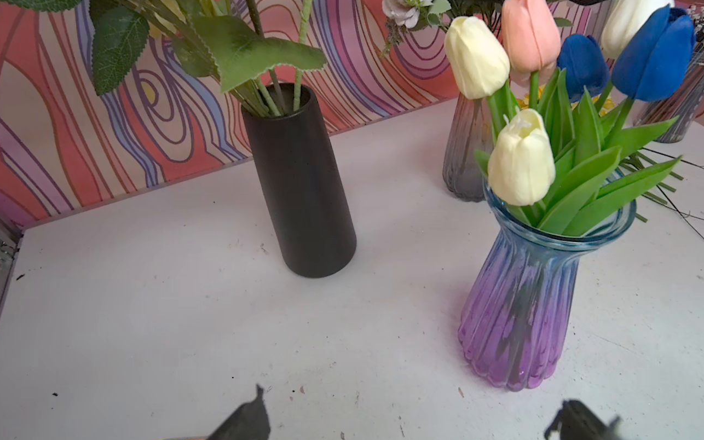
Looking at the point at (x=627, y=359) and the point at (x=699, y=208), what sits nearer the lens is the point at (x=627, y=359).
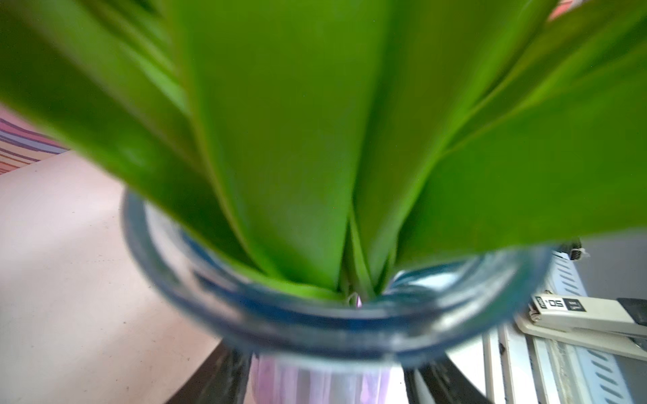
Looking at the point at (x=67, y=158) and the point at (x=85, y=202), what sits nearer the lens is the point at (x=85, y=202).
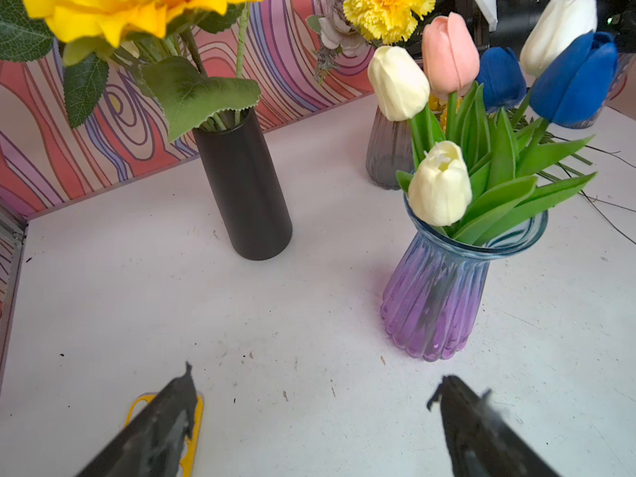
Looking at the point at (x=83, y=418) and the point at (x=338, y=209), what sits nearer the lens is the point at (x=83, y=418).
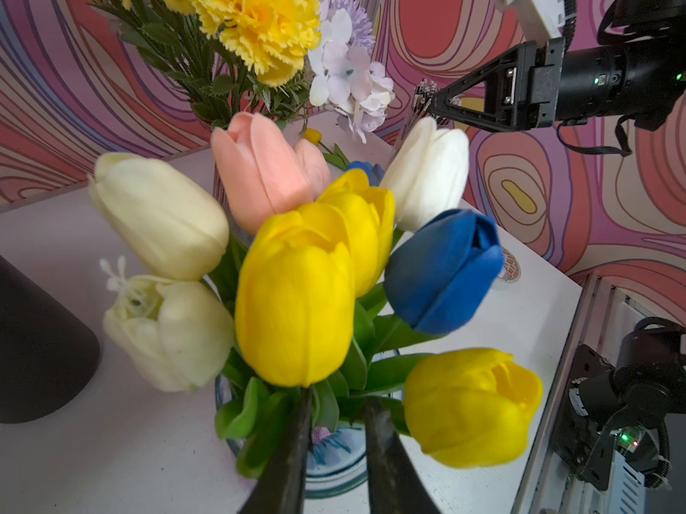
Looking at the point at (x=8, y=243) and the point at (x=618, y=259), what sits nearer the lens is the point at (x=8, y=243).
